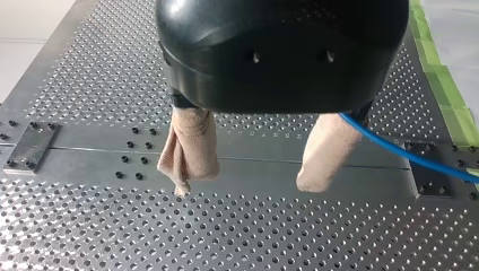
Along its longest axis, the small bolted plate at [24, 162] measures 0.098 m.
